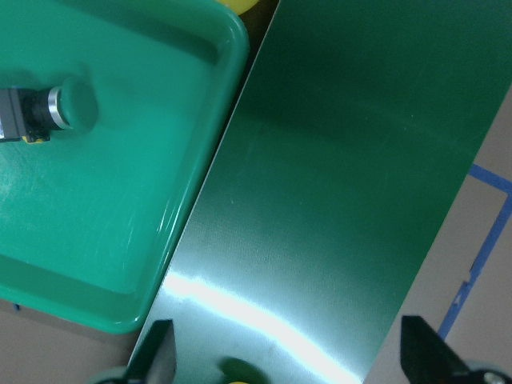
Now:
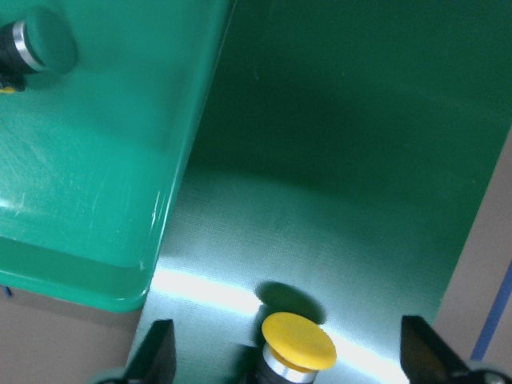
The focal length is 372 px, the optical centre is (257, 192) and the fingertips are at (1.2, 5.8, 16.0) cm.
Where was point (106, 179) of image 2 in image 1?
[112, 218]
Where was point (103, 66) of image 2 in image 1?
[119, 124]
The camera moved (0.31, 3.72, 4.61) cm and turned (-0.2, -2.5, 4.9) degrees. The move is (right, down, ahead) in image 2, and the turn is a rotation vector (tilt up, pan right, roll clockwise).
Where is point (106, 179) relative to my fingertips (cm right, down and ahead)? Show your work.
Same point in image 1: (112, 218)
Lens distortion: small
Corrected for the turn = (112, 218) rotated by (0.2, 2.5, -4.9) degrees = (133, 228)
Disparity in y = 228 - 179 = 49 px
Pixels from centre = 228 - 192 = 36 px
Depth = (focal length * move down - pixels from centre * move ahead) / disparity = (372 * 3.72 - 36 * 4.61) / 49 = (1383.84 - 165.96) / 49 = 1217.88 / 49 = 24.9 cm
Right of the camera = (x - centre x) * depth / focal length = (106 - 257) * 24.9 / 372 = -10.1 cm
Down from the camera = (y - centre y) * depth / focal length = (179 - 192) * 24.9 / 372 = -0.9 cm
Offset = (right, down, depth) - fingertips = (-10.1, -0.9, 24.9) - (1.2, 5.8, 16.0) = (-11.3, -6.7, 8.9) cm
Between the fingers? no
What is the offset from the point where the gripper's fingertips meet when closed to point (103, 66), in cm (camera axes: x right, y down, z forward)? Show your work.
Same point in image 1: (119, 124)
Lens distortion: small
Corrected for the turn = (119, 124) rotated by (0.2, 2.5, -4.9) degrees = (132, 135)
Disparity in y = 135 - 66 = 69 px
Pixels from centre = 135 - 192 = -57 px
Depth = (focal length * move down - pixels from centre * move ahead) / disparity = (372 * 3.72 - (-57) * 4.61) / 69 = (1383.84 - (-262.77)) / 69 = 1646.61 / 69 = 23.9 cm
Right of the camera = (x - centre x) * depth / focal length = (103 - 257) * 23.9 / 372 = -9.9 cm
Down from the camera = (y - centre y) * depth / focal length = (66 - 192) * 23.9 / 372 = -8.1 cm
Offset = (right, down, depth) - fingertips = (-9.9, -8.1, 23.9) - (1.2, 5.8, 16.0) = (-11.1, -13.9, 7.9) cm
Between the fingers? no
